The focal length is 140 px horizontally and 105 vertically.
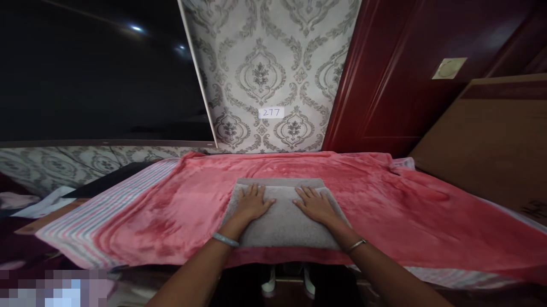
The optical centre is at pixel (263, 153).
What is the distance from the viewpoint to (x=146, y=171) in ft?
2.37

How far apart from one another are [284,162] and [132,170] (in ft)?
2.65

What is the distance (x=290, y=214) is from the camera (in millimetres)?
406

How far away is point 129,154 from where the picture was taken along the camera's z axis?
2.996ft

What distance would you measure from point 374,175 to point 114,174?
125.6 cm

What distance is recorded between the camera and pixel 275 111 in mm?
693

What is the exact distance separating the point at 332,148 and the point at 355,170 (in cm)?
19.7

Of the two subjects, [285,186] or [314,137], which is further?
[314,137]

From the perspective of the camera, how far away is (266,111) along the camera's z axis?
2.284 ft

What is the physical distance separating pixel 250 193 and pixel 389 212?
46.2 cm

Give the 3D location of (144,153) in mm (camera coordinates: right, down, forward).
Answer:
(-778, 2, 898)

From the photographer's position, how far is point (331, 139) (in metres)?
0.76

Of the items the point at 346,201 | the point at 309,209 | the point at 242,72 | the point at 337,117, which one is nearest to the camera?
the point at 309,209

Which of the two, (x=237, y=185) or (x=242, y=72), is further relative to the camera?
(x=242, y=72)

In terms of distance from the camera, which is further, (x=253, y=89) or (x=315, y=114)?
(x=315, y=114)

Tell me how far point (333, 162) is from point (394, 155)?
1.305ft

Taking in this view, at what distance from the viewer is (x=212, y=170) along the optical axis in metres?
0.69

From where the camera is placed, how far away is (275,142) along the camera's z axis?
809 mm

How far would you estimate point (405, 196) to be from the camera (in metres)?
0.51

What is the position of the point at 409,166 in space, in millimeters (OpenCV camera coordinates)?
(824, 94, 777)

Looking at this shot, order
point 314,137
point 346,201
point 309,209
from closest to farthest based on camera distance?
point 309,209 → point 346,201 → point 314,137

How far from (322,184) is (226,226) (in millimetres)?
389

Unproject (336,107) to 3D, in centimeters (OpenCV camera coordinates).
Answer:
(35.1, -29.3, 66.0)
